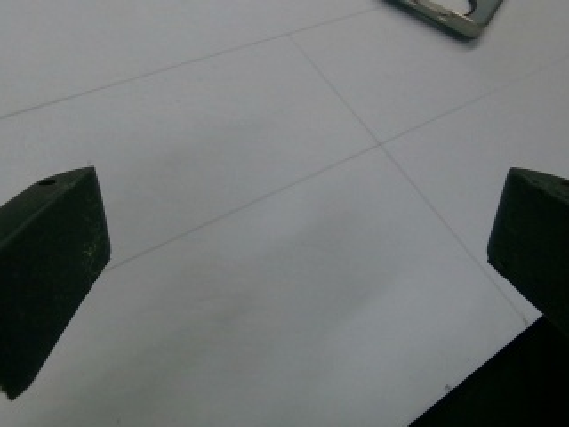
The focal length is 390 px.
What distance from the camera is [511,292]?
177 millimetres

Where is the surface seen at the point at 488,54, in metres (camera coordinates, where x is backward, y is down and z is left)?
(-0.254, -0.104, -0.133)

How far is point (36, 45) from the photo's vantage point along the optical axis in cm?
19.9

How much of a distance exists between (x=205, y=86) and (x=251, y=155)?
5.0 cm

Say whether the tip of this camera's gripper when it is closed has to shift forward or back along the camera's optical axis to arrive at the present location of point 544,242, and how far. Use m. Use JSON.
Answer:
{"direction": "back", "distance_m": 0.031}

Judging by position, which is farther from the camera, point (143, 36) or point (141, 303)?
point (143, 36)

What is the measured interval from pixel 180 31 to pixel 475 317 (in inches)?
8.44

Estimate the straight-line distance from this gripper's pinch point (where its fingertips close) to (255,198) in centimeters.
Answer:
7.2

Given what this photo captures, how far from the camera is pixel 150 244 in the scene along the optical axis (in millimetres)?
160

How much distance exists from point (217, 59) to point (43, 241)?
0.572 feet

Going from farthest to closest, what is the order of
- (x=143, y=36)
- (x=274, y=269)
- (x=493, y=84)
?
(x=493, y=84) > (x=143, y=36) > (x=274, y=269)

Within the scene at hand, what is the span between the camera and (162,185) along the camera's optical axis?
173mm

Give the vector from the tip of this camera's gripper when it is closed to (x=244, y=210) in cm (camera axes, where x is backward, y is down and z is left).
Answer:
(-6.7, 0.3, 2.0)

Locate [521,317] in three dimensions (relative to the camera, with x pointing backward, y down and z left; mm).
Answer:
(-172, 46, -105)

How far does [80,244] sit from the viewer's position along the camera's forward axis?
3.11 inches

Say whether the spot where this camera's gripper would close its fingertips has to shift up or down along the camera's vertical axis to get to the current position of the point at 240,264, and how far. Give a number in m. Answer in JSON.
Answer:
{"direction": "down", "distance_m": 0.026}

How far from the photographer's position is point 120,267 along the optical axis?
15.4cm

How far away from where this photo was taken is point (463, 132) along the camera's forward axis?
0.718ft

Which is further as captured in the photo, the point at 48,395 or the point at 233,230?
the point at 233,230

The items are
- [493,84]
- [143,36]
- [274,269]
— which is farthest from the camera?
[493,84]

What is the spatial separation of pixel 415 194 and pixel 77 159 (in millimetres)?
161

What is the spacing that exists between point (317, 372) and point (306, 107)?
5.23 inches

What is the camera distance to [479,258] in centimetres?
18.2

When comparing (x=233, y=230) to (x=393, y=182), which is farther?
(x=393, y=182)

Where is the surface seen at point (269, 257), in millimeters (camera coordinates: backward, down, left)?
(-166, 19, 7)

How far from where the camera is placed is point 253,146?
191mm

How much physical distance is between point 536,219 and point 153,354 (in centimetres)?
12.8
